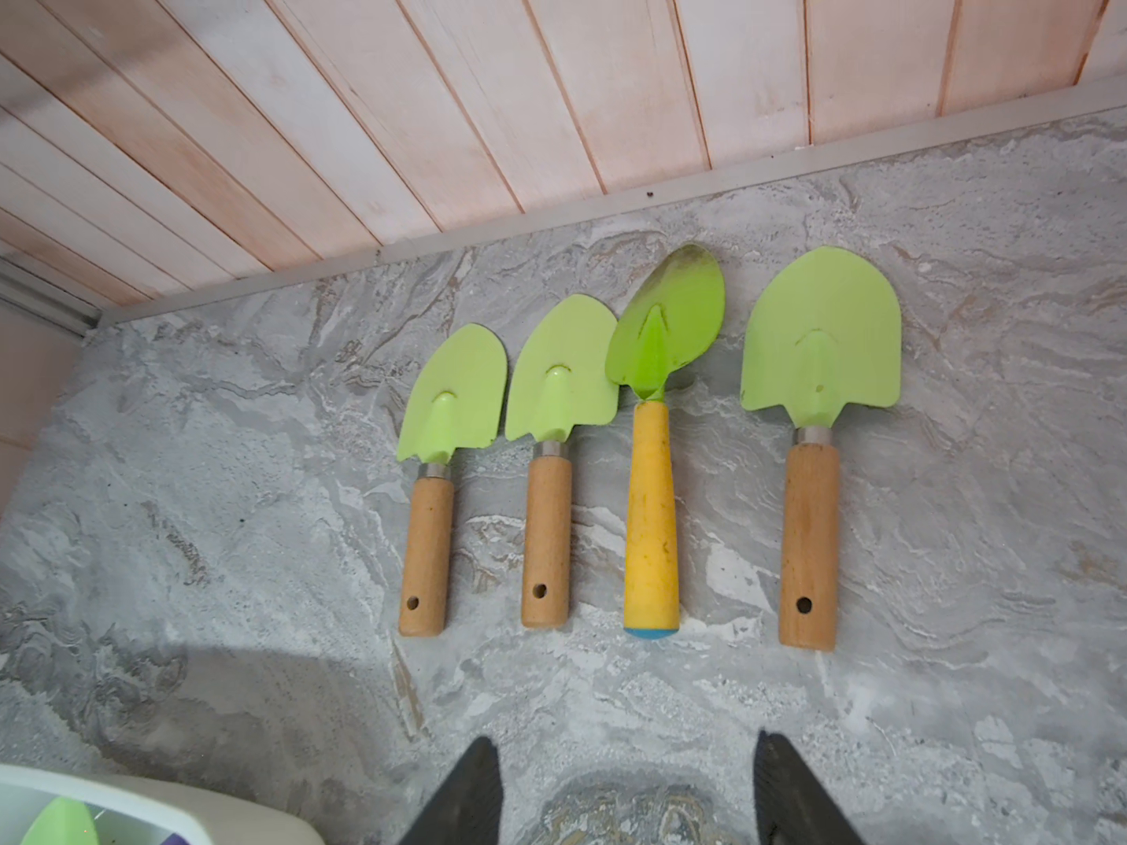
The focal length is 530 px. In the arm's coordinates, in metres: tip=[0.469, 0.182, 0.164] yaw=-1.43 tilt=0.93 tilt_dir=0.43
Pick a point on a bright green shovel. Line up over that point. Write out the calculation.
Bright green shovel: pixel (823, 326)
Where the gripper would land: (759, 736)
Gap right in the picture ≈ 0.048 m
Gap up in the picture ≈ 0.169 m
Picture right, in the arm's axes = (cos(yaw), sin(yaw)) = (cos(-1.43), sin(-1.43)) = (0.140, -0.990)
Picture up, in the arm's axes = (-sin(yaw), cos(yaw)) = (0.990, 0.140)
Move = gap right × picture right + gap up × picture up = 0.048 × (0.140, -0.990) + 0.169 × (0.990, 0.140) = (0.174, -0.024) m
Target = tip + move = (0.469, 0.182) + (0.174, -0.024) = (0.643, 0.158) m
Length of the move = √(0.174² + (-0.024)²) = 0.176 m
Lined up before the move (within 0.02 m)? 0.176 ≥ 0.02, so no
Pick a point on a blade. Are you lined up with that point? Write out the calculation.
Blade: pixel (451, 421)
Where the gripper would land: (759, 736)
Gap right in the picture ≈ -0.163 m
Gap up in the picture ≈ 0.154 m
Picture right, in the arm's axes = (cos(yaw), sin(yaw)) = (cos(-1.43), sin(-1.43)) = (0.140, -0.990)
Picture up, in the arm's axes = (-sin(yaw), cos(yaw)) = (0.990, 0.140)
Move = gap right × picture right + gap up × picture up = -0.163 × (0.140, -0.990) + 0.154 × (0.990, 0.140) = (0.130, 0.183) m
Target = tip + move = (0.469, 0.182) + (0.130, 0.183) = (0.599, 0.365) m
Length of the move = √(0.130² + 0.183²) = 0.224 m
Lined up (within 0.02 m)? 0.224 ≥ 0.02, so no
